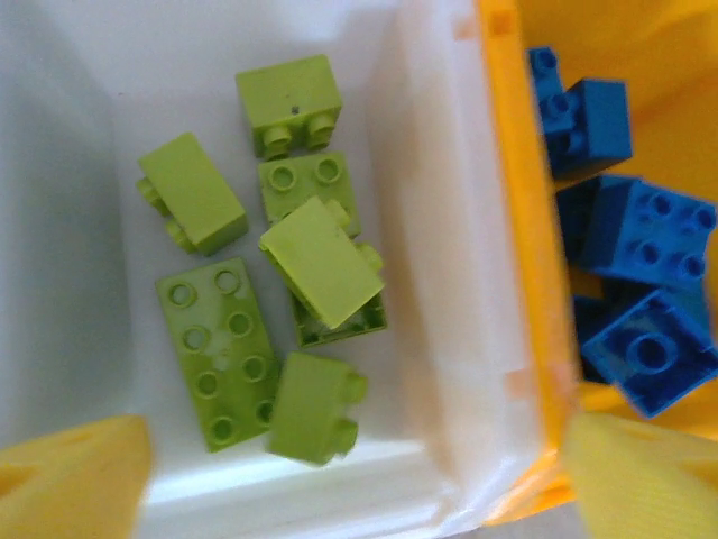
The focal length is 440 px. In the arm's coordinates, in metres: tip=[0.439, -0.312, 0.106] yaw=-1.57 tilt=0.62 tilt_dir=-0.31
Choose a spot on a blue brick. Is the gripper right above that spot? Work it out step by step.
Blue brick: pixel (654, 350)
Going straight down, the gripper lands at: (322, 401)
Offset right in the image ≈ 0.112 m
Offset up in the image ≈ 0.014 m
Image right, in the arm's axes = (cos(yaw), sin(yaw)) = (cos(-1.57), sin(-1.57)) = (0.001, -1.000)
Image up, in the arm's axes = (-sin(yaw), cos(yaw)) = (1.000, 0.001)
Move = offset right × image right + offset up × image up = 0.112 × (0.001, -1.000) + 0.014 × (1.000, 0.001) = (0.014, -0.112) m
Target = tip + move = (0.439, -0.312) + (0.014, -0.112) = (0.453, -0.424) m
Distance to move = √(0.014² + (-0.112)²) = 0.113 m
Lined up (within 0.02 m)? 0.113 ≥ 0.02, so no
